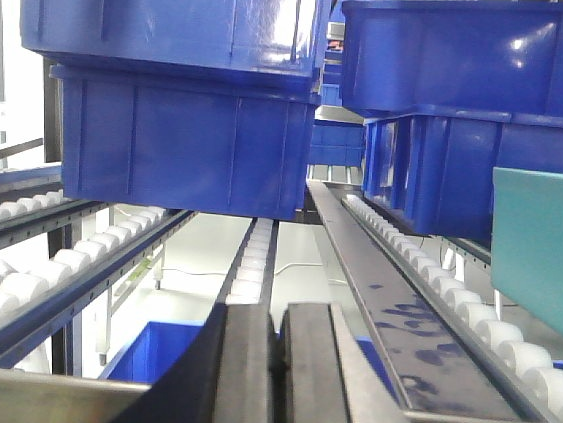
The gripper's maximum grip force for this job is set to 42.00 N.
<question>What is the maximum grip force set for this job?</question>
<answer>The maximum grip force is set to 42.00 N.</answer>
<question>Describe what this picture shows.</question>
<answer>A gripper faces a rack with metal rails and rows of white rollers, with blue plastic bins stacked on it and a teal object at the right.</answer>
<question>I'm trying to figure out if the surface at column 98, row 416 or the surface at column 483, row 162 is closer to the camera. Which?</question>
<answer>The surface at column 98, row 416</answer>
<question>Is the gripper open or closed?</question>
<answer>The gripper looks closed, with its fingers almost touching.</answer>
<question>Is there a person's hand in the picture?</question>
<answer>No, none is visible.</answer>
